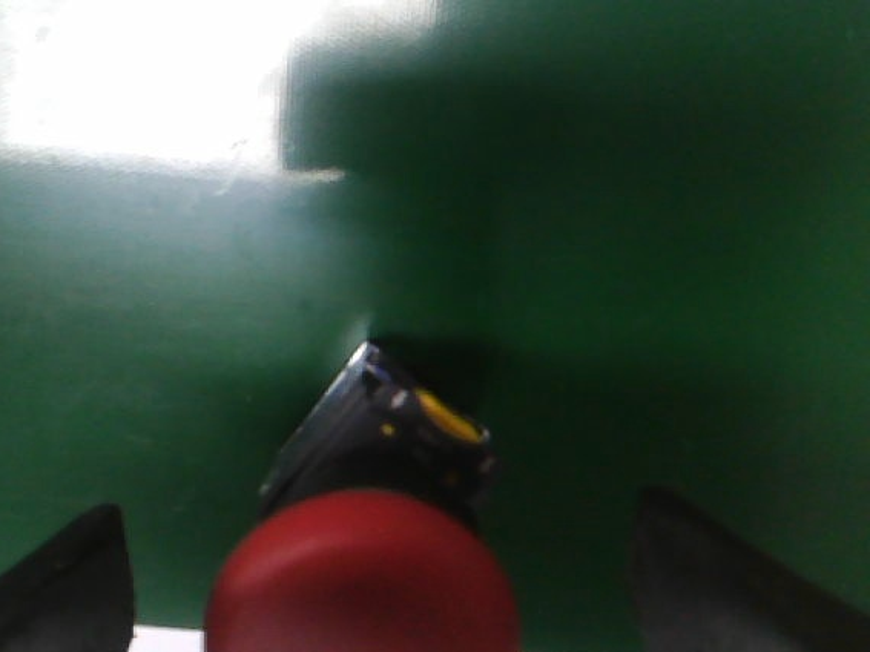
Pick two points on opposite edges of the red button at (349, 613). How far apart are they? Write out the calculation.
Actual size ≈ 4.1 cm
Edge pixels: (207, 613), (516, 613)
Size in the image = 516 - 207 = 309 px
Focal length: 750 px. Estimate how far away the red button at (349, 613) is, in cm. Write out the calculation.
Distance from the camera = focal length × actual size / size in the image = 750 × 4.1 / 309 = 10.0 cm
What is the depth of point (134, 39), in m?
0.145
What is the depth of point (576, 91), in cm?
14.6
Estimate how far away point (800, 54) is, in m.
0.144
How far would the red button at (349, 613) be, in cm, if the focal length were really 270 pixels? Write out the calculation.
Distance from the camera = focal length × actual size / size in the image = 270 × 4.1 / 309 = 3.6 cm
